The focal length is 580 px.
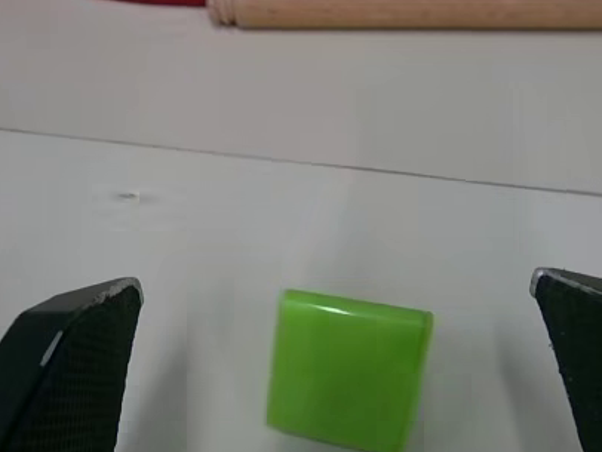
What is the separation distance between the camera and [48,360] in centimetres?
6.4

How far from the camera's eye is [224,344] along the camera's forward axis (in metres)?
0.130

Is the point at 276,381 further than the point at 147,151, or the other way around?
the point at 147,151

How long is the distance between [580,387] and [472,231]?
7.6 cm

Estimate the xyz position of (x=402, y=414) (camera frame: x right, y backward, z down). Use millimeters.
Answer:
(19, -107, 35)

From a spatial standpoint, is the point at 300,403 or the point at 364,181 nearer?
the point at 300,403

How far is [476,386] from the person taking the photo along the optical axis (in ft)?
0.410

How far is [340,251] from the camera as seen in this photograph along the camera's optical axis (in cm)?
15.2

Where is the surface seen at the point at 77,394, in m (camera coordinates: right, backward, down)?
(-0.028, -0.070, 0.021)

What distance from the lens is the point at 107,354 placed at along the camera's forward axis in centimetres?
8.3

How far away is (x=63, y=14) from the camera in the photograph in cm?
23.8

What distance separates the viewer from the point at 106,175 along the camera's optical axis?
0.173m

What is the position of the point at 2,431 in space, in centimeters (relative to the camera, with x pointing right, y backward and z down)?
(-3.0, -5.6, 2.1)

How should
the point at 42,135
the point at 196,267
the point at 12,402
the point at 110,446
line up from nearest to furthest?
the point at 12,402, the point at 110,446, the point at 196,267, the point at 42,135

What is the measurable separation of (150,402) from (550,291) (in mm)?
80

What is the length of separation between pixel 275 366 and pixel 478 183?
98 mm

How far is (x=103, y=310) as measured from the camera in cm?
8.2

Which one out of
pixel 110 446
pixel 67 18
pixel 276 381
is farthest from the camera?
pixel 67 18

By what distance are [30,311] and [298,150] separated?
12.2cm

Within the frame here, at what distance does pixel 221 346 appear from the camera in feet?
0.424

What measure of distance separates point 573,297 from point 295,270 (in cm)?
7.1

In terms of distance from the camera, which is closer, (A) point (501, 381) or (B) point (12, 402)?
(B) point (12, 402)

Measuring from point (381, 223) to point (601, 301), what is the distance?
0.083 m
